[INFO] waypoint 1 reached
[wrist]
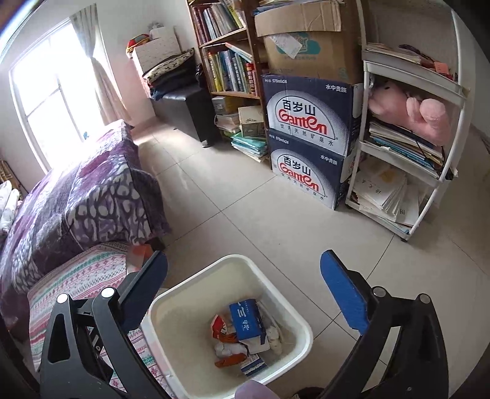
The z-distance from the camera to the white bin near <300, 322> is 0.228 metres.
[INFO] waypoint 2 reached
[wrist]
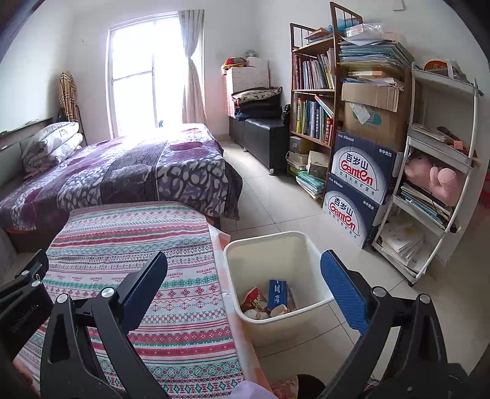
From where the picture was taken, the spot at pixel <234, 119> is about 2.158 metres away.
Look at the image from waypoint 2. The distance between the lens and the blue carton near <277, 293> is 0.512 metres.
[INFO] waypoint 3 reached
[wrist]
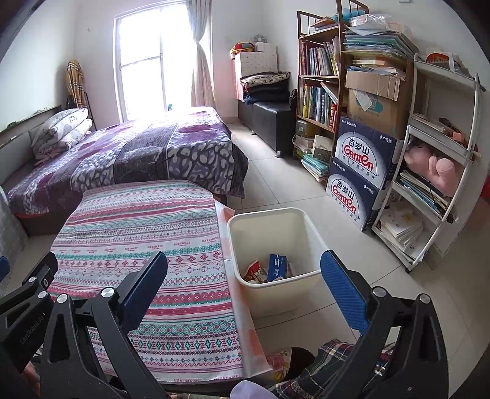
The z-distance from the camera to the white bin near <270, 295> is 0.372 metres.
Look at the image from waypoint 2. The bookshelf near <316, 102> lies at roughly 0.991 metres from the camera.
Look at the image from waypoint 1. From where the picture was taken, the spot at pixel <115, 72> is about 1.440 metres away.
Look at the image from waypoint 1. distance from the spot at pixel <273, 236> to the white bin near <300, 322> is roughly 0.432 metres
